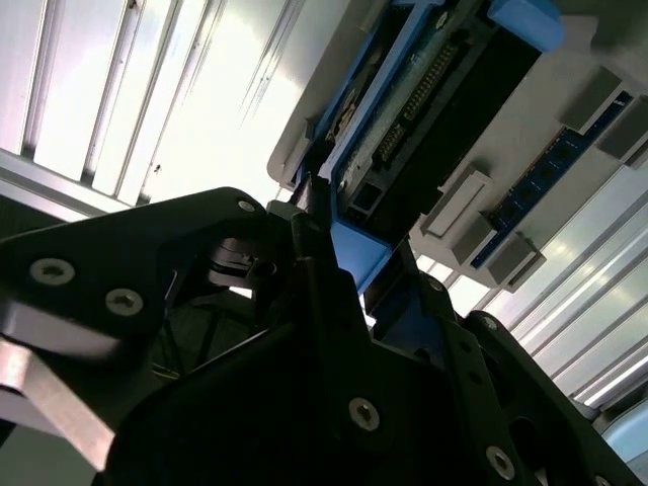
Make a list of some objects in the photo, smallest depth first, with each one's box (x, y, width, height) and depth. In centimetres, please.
light blue plastic object: [488, 0, 76, 52], 8.8 cm
light blue plastic object: [331, 219, 61, 75], 12.2 cm
light blue plastic object: [319, 2, 114, 178], 12.4 cm
blue RAM module: [471, 91, 162, 177], 24.6 cm

